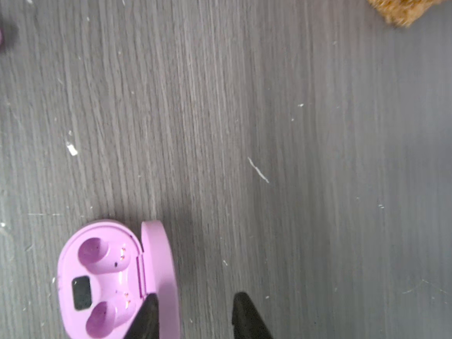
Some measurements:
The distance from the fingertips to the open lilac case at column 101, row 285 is five centimetres.
